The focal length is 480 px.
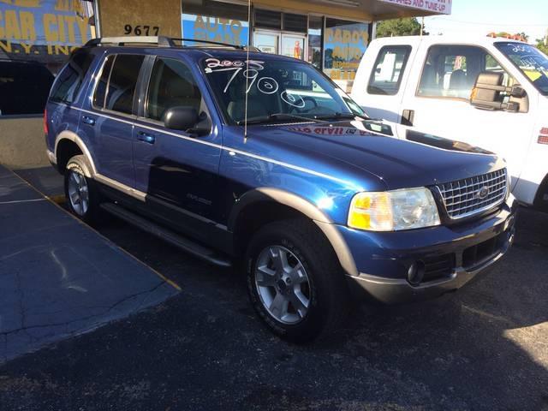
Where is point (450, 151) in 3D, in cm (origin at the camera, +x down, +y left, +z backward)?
(-37, -122, -329)

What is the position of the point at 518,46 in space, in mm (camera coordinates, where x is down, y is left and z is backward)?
(-1778, -2736, -5336)

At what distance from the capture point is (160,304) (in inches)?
142

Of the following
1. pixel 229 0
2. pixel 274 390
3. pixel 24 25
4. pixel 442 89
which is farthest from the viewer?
pixel 229 0

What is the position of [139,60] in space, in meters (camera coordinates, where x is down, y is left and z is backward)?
(-1.31, 1.21, -4.29)

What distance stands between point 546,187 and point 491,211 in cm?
190

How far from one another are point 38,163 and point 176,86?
5.22m

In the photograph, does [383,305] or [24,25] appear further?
[24,25]

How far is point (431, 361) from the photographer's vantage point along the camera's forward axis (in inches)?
120

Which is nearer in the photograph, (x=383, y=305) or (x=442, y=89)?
(x=383, y=305)

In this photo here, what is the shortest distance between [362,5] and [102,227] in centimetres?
1067

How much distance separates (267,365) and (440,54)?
167 inches

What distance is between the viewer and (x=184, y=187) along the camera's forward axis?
3711 mm

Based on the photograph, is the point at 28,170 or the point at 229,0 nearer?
the point at 28,170

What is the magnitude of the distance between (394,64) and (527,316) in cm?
352

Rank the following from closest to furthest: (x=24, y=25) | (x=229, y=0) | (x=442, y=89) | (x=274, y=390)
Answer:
(x=274, y=390)
(x=442, y=89)
(x=24, y=25)
(x=229, y=0)

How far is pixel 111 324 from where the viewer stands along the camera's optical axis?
10.8 ft

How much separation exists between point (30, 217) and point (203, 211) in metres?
2.58

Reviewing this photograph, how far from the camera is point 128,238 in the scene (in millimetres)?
5117

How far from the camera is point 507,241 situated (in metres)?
3.37

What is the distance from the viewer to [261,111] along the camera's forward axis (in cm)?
370

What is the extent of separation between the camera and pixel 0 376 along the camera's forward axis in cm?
274

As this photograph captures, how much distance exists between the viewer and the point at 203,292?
3.91 meters
